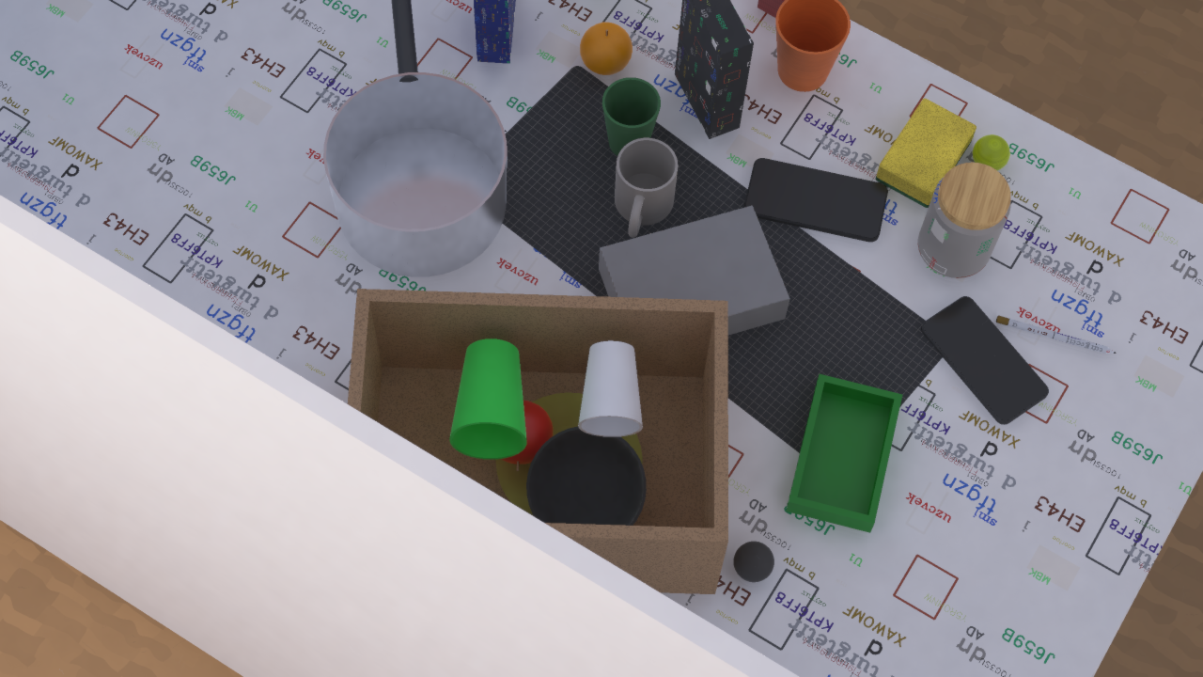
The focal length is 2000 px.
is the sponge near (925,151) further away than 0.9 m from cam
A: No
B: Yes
B
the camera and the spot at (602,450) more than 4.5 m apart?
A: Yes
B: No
B
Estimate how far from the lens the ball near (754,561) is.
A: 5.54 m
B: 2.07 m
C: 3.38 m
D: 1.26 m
B
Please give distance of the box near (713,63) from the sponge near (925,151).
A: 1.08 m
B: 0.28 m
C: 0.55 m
B
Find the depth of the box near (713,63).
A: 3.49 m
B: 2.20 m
B
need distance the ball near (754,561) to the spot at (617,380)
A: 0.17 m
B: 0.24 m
B
